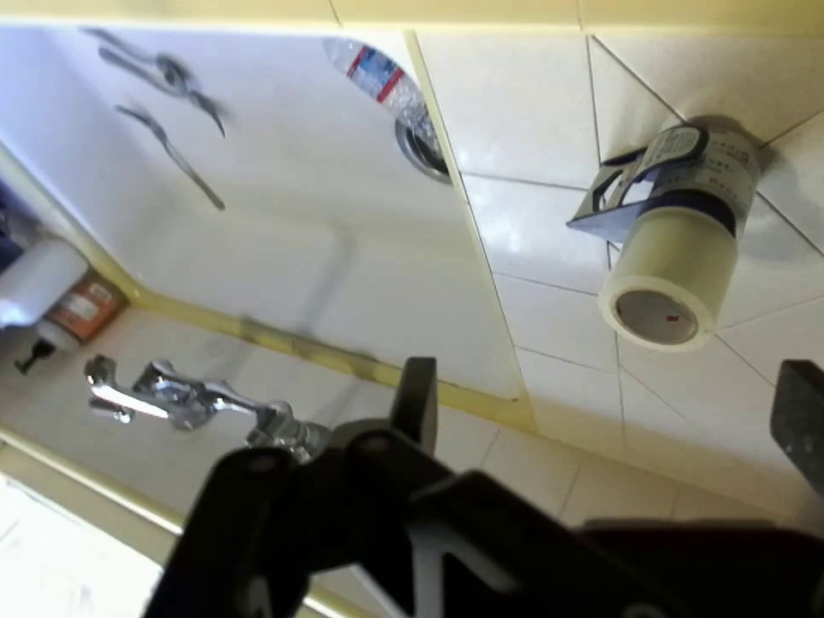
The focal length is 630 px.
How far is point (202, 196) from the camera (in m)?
1.053
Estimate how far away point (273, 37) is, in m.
0.699
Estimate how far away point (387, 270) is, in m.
0.897
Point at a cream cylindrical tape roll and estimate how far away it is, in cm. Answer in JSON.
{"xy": [676, 263], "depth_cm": 29.7}
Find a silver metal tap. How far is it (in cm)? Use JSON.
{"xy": [184, 410], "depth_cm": 83.1}
